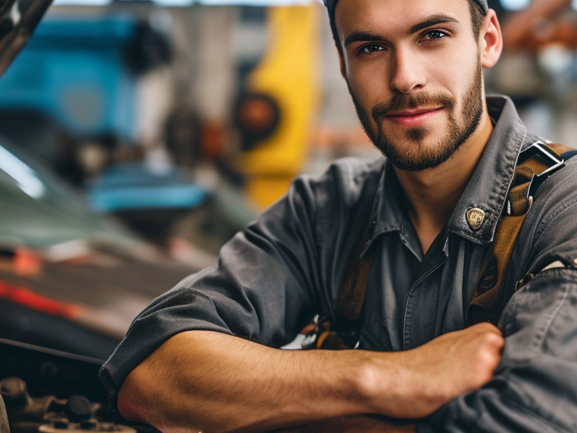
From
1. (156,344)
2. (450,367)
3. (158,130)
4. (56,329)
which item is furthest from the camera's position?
(158,130)

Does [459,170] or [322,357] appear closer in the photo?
[322,357]

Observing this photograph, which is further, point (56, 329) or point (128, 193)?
point (128, 193)

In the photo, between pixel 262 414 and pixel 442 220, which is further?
pixel 442 220

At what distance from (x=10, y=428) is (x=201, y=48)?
256 inches

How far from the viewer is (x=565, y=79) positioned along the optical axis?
9.39m

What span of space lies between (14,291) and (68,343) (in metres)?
0.25

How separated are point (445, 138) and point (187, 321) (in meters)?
0.53

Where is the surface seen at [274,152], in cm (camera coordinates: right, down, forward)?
(-10, -46, 573)

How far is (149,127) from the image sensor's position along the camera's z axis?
6.35 meters

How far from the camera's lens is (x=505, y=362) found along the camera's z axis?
103cm

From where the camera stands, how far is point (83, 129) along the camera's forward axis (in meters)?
5.45

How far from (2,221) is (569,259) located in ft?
7.97

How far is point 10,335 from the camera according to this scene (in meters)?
2.46

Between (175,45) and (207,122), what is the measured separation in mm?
831

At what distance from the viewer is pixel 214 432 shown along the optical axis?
48.5 inches

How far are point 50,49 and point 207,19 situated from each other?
10.6 feet

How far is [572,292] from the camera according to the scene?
1.06 metres

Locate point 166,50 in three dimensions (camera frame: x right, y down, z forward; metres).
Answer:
(-0.86, -1.19, 5.80)

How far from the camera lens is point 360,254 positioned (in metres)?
1.50

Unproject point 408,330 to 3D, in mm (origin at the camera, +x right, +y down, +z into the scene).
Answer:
(210, 199, 1377)

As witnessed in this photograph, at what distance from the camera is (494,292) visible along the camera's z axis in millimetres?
1259

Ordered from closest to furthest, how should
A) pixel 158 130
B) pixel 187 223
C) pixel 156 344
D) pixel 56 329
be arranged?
pixel 156 344, pixel 56 329, pixel 187 223, pixel 158 130
